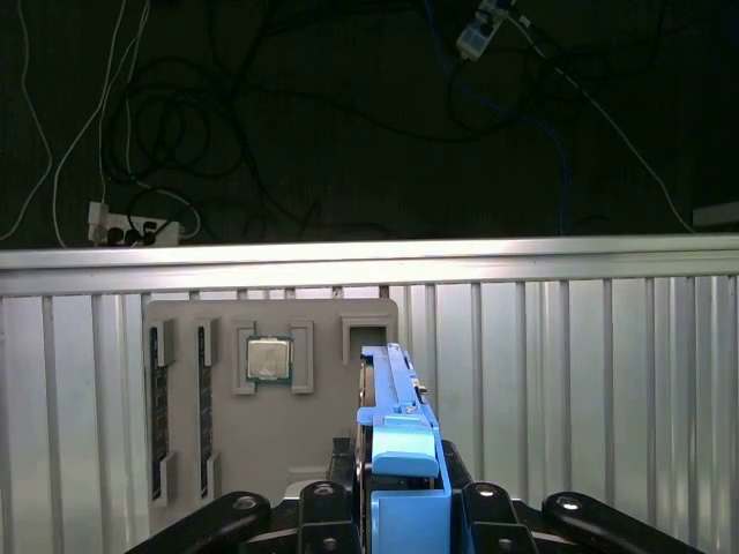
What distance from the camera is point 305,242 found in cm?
38.6

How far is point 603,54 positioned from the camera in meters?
1.245

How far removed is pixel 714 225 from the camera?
1.227 metres

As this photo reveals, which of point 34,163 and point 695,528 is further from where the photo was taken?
point 34,163

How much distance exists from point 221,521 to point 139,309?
0.326 meters

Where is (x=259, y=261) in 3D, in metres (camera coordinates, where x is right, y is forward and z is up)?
(-0.093, 0.383, 0.018)

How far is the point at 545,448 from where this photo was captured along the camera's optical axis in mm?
405

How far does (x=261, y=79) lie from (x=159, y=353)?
1.038 meters

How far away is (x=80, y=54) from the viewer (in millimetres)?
1173

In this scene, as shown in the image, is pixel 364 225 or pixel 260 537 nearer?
pixel 260 537

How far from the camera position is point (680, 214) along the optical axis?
1277 mm

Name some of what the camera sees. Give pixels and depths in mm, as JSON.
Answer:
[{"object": "white power strip", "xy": [166, 231], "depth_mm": 1190}, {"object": "grey fixture tray", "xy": [267, 439], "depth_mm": 379}, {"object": "square processor chip", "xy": [269, 360], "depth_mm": 367}, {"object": "ribbed aluminium table", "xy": [579, 381], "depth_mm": 406}, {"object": "disk", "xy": [397, 433], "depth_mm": 124}]

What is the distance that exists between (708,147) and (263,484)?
148.3 cm

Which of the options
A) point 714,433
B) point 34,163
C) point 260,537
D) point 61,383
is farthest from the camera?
point 34,163

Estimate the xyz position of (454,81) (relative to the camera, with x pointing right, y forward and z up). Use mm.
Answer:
(229, 1226, 544)

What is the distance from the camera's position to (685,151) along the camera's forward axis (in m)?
1.272

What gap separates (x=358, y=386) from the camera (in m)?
0.386

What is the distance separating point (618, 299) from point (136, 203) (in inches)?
45.86
